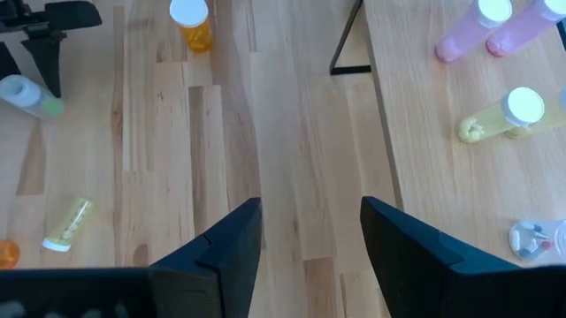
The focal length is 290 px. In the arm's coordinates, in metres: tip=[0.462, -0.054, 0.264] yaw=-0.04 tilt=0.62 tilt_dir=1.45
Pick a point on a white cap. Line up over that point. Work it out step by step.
White cap: pixel (522, 102)
Where the gripper would land: (283, 227)
Gap right in the image ≈ 0.156 m
Gap up in the image ≈ 0.079 m
Image right, in the arm's axes = (cos(yaw), sin(yaw)) = (cos(-0.04), sin(-0.04)) = (0.999, -0.040)
Image up, in the arm's axes = (-sin(yaw), cos(yaw)) = (0.040, 0.999)
Move = gap right × image right + gap up × image up = 0.156 × (0.999, -0.040) + 0.079 × (0.040, 0.999) = (0.159, 0.073) m
New position = tip + move = (0.462, -0.054) + (0.159, 0.073) = (0.621, 0.019) m
Distance to move = √(0.159² + 0.073²) = 0.175 m
Already lined up (within 0.02 m)? 0.175 ≥ 0.02, so no
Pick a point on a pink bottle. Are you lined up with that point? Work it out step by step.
Pink bottle: pixel (492, 14)
Where the gripper would land: (283, 227)
Gap right in the image ≈ 0.145 m
Gap up in the image ≈ 0.150 m
Image right, in the arm's axes = (cos(yaw), sin(yaw)) = (cos(-0.04), sin(-0.04)) = (0.999, -0.040)
Image up, in the arm's axes = (-sin(yaw), cos(yaw)) = (0.040, 0.999)
Move = gap right × image right + gap up × image up = 0.145 × (0.999, -0.040) + 0.150 × (0.040, 0.999) = (0.151, 0.144) m
New position = tip + move = (0.462, -0.054) + (0.151, 0.144) = (0.613, 0.090) m
Distance to move = √(0.151² + 0.144²) = 0.209 m
Lined up (within 0.02 m)? 0.209 ≥ 0.02, so no
